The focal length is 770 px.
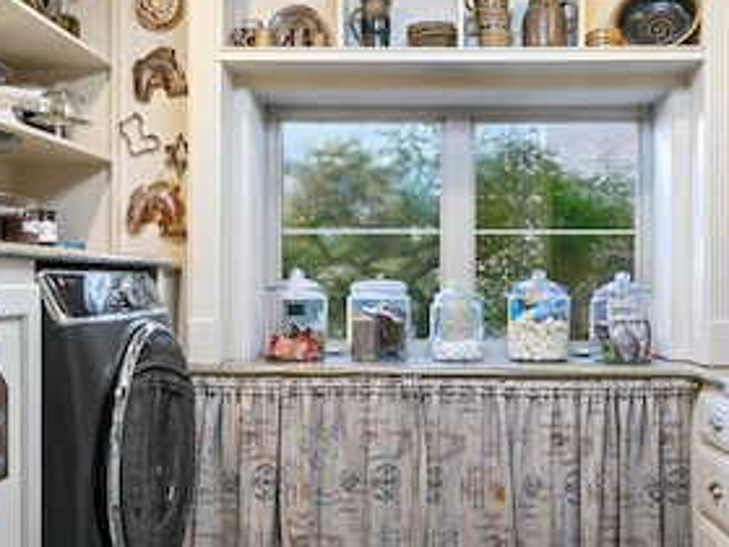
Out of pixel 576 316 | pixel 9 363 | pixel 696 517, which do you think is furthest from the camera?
pixel 576 316

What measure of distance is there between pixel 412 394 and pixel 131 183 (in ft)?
4.28

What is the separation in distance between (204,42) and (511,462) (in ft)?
5.69

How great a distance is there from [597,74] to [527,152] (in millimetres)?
428

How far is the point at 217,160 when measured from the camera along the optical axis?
8.75 ft

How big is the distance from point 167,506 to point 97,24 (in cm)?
184

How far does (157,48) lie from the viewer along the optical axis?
288cm

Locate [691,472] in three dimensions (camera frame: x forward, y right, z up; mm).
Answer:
(2371, 1052, -639)

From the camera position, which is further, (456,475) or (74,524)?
(456,475)

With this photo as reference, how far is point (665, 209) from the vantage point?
9.05 ft

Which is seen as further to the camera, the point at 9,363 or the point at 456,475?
the point at 456,475

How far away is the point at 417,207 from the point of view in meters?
3.01

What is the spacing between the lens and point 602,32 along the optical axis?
258 cm

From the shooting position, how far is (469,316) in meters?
2.81

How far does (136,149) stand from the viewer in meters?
2.87

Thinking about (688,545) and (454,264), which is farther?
(454,264)

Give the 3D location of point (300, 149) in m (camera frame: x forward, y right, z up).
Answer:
(3.07, -0.24, 0.49)

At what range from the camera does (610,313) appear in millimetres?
2669

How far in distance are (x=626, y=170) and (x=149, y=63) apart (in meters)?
1.84

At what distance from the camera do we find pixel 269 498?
2.49 meters

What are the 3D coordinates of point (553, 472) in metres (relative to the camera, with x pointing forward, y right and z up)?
(2.40, 0.61, -0.64)

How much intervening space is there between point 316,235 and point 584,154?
110 centimetres

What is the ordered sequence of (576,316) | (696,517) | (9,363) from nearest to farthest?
(9,363)
(696,517)
(576,316)
